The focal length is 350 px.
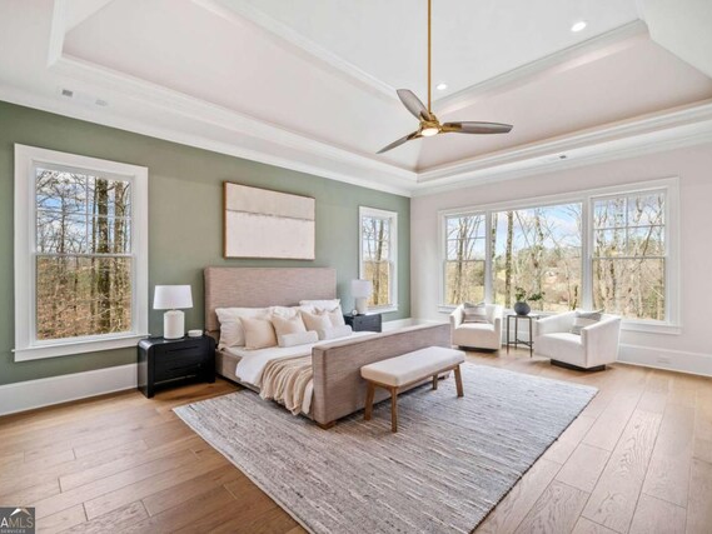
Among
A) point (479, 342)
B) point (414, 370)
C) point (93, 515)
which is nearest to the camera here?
point (93, 515)

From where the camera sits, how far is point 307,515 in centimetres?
190

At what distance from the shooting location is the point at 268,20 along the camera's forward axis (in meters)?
3.32

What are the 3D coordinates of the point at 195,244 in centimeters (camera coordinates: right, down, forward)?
(-200, -28, 438)

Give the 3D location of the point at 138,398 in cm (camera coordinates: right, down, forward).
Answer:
(-224, 135, 361)

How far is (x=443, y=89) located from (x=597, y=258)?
3.36 metres

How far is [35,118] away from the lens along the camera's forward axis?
3.34m

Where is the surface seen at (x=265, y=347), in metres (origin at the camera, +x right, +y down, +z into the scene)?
(-1.05, 0.93, 4.09)

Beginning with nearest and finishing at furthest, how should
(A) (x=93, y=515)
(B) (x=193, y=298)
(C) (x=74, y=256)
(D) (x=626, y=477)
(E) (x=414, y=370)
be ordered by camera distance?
(A) (x=93, y=515) → (D) (x=626, y=477) → (E) (x=414, y=370) → (C) (x=74, y=256) → (B) (x=193, y=298)

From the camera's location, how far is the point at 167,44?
3276 mm

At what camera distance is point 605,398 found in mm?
3622

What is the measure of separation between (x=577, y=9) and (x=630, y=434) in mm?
3757

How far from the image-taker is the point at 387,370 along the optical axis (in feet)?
9.74

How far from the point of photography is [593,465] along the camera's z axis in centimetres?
238

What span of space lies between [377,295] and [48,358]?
4.91m

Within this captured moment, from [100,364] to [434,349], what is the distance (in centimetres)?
353

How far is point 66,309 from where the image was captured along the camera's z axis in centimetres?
357

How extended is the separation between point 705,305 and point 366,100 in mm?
5026

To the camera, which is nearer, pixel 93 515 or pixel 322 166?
pixel 93 515

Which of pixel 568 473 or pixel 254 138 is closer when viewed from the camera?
pixel 568 473

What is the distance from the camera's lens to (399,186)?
6990mm

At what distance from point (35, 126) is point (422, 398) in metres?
4.61
